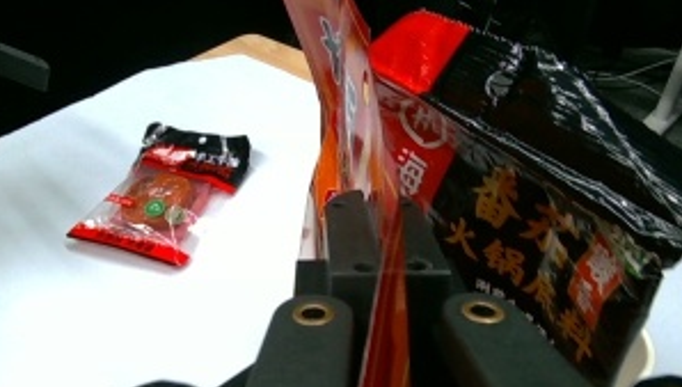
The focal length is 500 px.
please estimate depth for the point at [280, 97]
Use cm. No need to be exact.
57
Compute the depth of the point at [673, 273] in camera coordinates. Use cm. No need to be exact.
35
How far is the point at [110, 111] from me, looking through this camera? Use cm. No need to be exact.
57
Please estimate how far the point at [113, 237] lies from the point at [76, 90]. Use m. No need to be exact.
1.04
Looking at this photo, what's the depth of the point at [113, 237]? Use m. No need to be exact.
0.39
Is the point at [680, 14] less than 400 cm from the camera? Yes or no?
Yes
